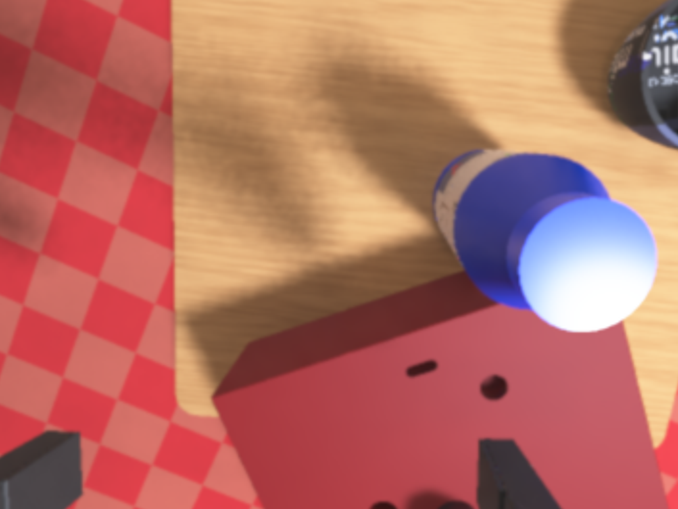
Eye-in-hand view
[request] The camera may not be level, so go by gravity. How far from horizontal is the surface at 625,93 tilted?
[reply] Around 82 deg.
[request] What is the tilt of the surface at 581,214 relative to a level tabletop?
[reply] Around 0 deg.
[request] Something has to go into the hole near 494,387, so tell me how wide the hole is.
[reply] Around 11 mm.
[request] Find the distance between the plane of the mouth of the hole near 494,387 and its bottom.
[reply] Around 10 mm.
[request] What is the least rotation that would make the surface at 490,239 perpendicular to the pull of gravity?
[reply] Around 68 deg.
